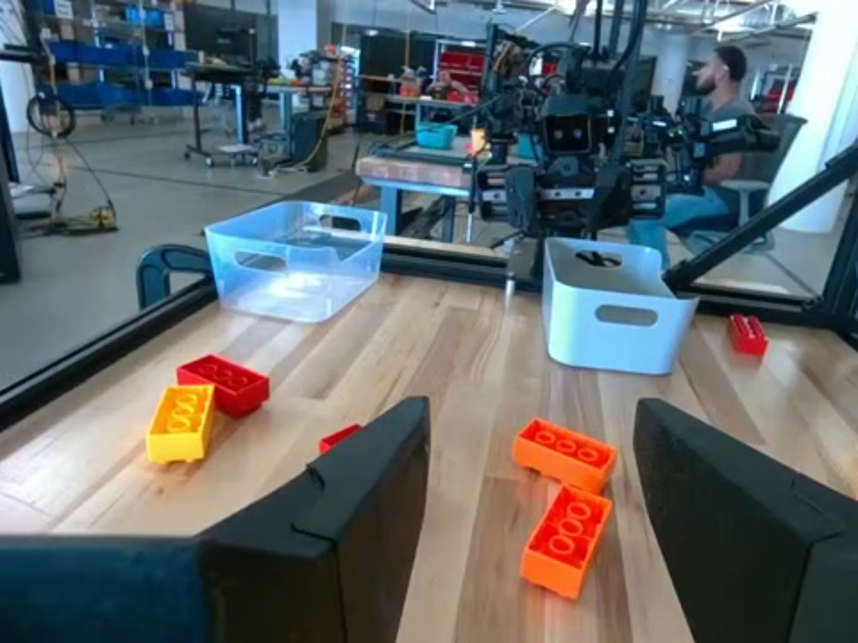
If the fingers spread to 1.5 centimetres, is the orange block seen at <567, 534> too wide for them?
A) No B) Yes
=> B
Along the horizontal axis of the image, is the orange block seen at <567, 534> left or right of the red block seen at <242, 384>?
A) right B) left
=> A
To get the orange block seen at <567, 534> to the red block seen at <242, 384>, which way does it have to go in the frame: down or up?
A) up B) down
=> A
